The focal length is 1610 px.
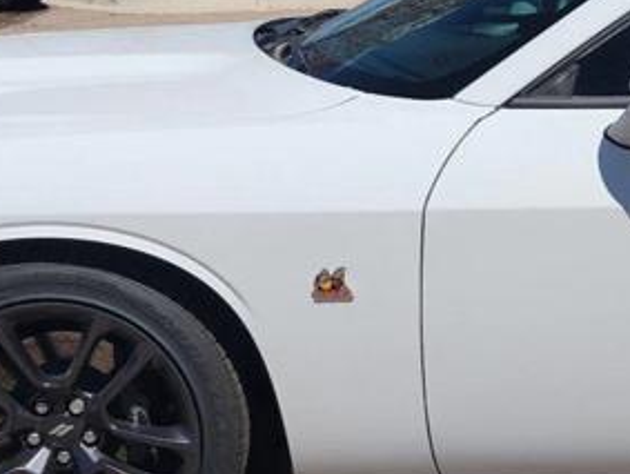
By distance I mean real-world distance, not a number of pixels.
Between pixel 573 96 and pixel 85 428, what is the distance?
4.11 ft

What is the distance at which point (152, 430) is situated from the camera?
3.42 metres

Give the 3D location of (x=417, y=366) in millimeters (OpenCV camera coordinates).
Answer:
(214, 270, 3355)

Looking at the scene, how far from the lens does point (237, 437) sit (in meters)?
3.40

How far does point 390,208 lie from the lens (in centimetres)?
328

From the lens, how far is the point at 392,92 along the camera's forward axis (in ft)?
11.6

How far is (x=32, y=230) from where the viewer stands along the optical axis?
3320mm

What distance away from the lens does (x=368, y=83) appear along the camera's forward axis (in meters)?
3.62

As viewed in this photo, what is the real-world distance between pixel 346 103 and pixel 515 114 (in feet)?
1.24

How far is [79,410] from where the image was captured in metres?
3.43

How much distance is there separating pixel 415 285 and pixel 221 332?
439mm

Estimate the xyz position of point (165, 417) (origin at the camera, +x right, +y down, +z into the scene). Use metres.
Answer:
(-0.32, 0.39, 3.46)

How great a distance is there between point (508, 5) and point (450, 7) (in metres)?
0.22

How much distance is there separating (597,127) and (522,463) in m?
0.73

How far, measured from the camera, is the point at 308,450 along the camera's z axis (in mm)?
3435

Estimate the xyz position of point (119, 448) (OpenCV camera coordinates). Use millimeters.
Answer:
(-430, 464, 3507)

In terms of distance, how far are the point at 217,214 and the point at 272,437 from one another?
584 millimetres

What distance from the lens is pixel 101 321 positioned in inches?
132
